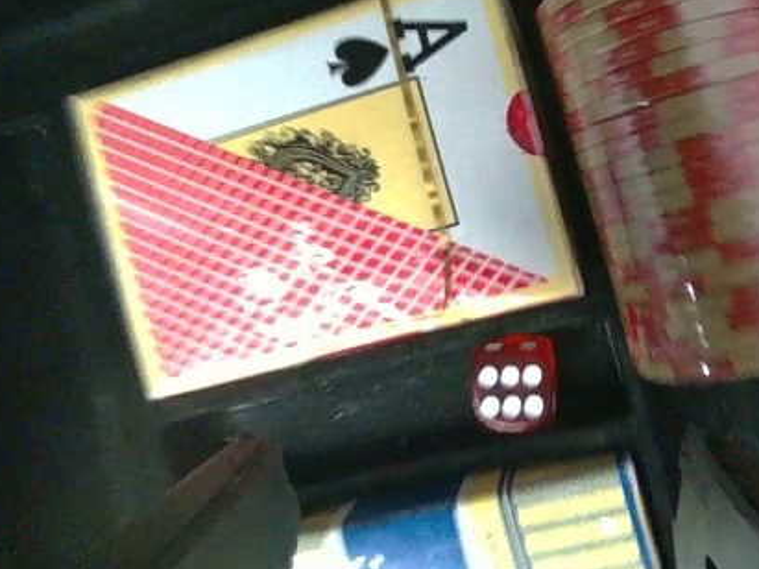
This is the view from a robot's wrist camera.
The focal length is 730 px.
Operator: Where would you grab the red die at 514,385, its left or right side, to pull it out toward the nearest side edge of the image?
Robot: right
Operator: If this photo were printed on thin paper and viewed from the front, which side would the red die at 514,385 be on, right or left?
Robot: right
